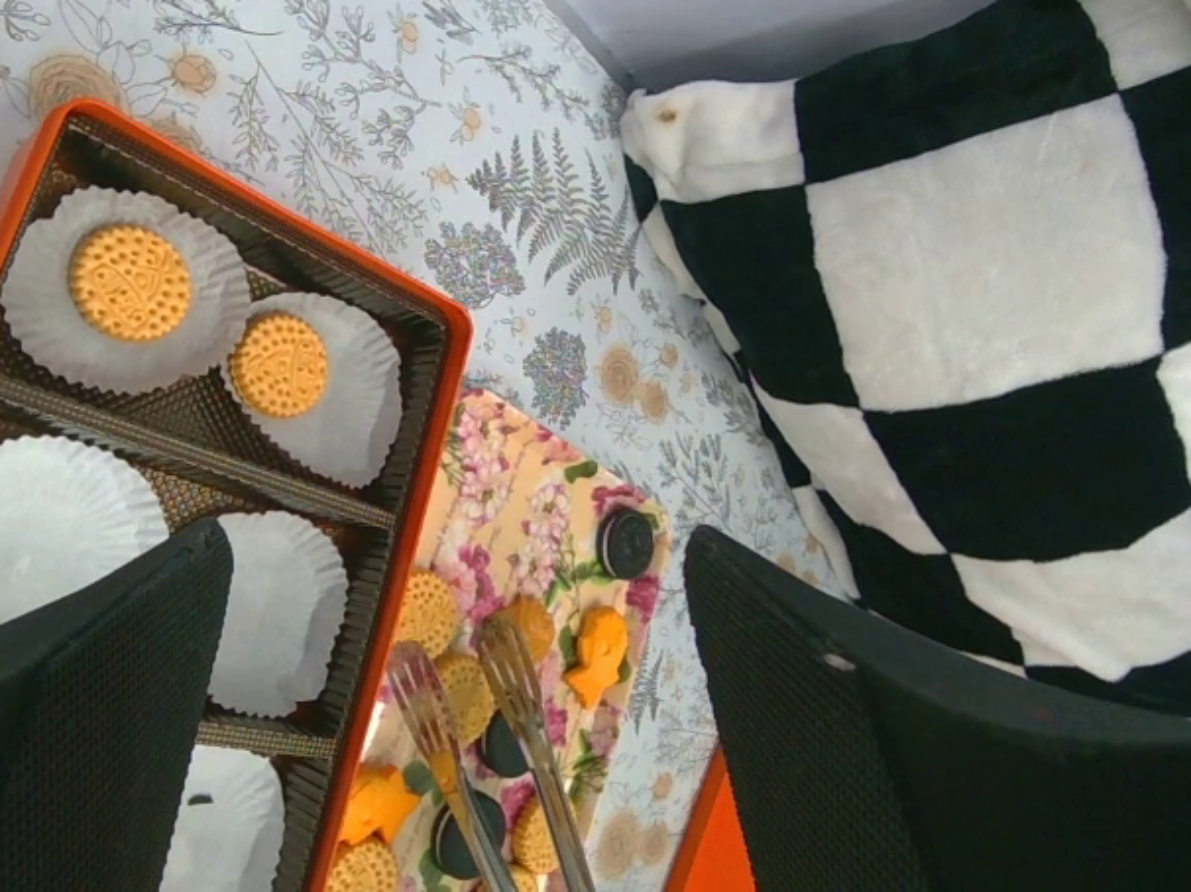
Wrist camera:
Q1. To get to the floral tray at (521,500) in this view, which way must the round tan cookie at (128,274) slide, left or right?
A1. right

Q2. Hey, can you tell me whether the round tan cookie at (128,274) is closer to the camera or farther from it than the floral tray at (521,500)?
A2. closer

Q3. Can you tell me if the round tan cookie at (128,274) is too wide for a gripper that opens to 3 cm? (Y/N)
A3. Y

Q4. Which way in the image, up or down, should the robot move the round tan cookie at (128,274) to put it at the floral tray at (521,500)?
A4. down

